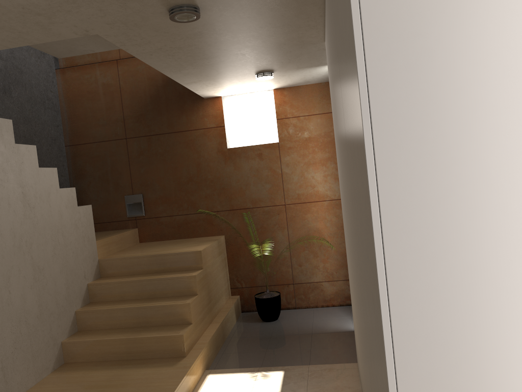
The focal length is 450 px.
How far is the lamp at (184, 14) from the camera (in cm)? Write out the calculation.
Edges: (168, 15), (200, 11)
Physical size ≈ 17.6 cm
Size in pixels = √((200 - 168)² + (15 - 11)²) = 32 px
Distance from the camera = focal length · physical size / size in pixels = 450 · 17.6 / 32 = 247.5 cm
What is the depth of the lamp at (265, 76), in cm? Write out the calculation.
Edges: (255, 77), (273, 75)
Physical size ≈ 17.8 cm
Size in pixels = √((273 - 255)² + (77 - 75)²) = 18 px
Distance from the camera = focal length · physical size / size in pixels = 450 · 17.8 / 18 = 445.0 cm
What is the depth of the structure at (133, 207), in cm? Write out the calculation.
Edges: (133, 194), (135, 216)
Physical size ≈ 26.4 cm
Size in pixels = √((135 - 133)² + (216 - 194)²) = 22 px
Distance from the camera = focal length · physical size / size in pixels = 450 · 26.4 / 22 = 540.0 cm
